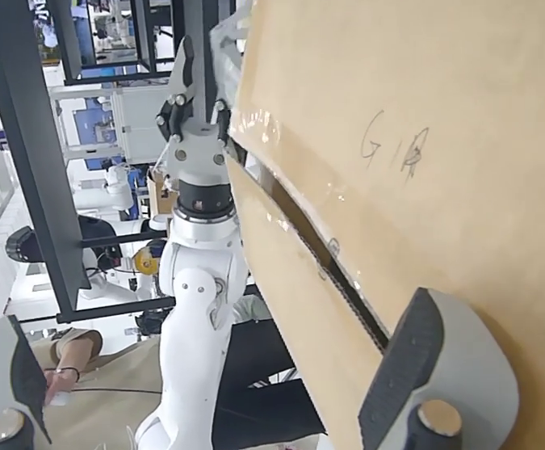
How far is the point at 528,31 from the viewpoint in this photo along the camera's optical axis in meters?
0.089

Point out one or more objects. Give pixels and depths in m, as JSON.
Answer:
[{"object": "box", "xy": [530, 172], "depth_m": 0.089}]

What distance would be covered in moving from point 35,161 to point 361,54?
672 mm

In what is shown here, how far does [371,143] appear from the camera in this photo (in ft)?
0.466

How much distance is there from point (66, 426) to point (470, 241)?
1.005 metres

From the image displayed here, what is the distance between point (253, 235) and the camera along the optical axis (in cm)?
26.4

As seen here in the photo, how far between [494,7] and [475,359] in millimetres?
80

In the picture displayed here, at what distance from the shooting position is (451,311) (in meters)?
0.090

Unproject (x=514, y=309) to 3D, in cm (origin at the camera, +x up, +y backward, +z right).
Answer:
(-1.9, -9.0, 5.4)

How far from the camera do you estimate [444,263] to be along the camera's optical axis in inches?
4.29

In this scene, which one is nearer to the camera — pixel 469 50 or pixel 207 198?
pixel 469 50

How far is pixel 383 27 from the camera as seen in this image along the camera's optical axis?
5.38 inches

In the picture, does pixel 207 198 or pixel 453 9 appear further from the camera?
pixel 207 198

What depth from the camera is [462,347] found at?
0.272 ft

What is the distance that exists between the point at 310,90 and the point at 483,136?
9.6 cm

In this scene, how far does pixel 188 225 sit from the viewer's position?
1.429ft

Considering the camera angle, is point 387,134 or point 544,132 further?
point 387,134

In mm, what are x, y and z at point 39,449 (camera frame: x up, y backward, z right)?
(-43, -66, -45)
